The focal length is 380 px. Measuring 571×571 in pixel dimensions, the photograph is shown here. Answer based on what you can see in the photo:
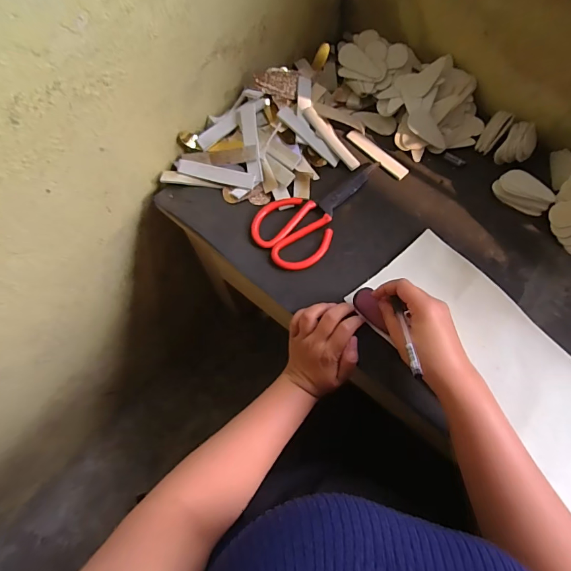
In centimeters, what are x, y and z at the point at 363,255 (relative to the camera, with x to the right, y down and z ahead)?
(10.3, -4.0, 48.0)

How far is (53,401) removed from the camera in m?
0.67

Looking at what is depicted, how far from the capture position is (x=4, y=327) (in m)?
0.49

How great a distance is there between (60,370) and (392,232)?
553mm

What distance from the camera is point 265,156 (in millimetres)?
512

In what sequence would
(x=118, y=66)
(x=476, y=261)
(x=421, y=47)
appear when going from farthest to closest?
1. (x=421, y=47)
2. (x=476, y=261)
3. (x=118, y=66)

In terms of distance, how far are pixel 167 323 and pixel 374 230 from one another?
0.56 m

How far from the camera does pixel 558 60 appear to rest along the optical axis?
45.9 cm

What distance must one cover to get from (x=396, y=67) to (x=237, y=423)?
1.755 feet

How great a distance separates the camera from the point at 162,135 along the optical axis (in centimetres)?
49.6

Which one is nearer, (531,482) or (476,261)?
(531,482)

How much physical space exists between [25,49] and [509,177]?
55.1 centimetres

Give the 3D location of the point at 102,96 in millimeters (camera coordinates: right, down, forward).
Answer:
(-185, -195, 403)

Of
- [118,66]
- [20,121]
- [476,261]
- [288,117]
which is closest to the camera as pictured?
[20,121]

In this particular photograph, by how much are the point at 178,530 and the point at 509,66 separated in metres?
0.67

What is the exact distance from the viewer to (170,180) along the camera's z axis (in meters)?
0.53

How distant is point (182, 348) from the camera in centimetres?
89.1

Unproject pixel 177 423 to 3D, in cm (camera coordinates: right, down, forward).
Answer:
(-23.8, 31.1, 88.0)

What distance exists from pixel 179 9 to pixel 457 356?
0.46 metres

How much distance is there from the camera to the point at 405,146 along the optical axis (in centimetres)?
53.6

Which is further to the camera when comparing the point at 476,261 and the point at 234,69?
the point at 234,69

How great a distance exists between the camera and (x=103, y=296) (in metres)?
0.60
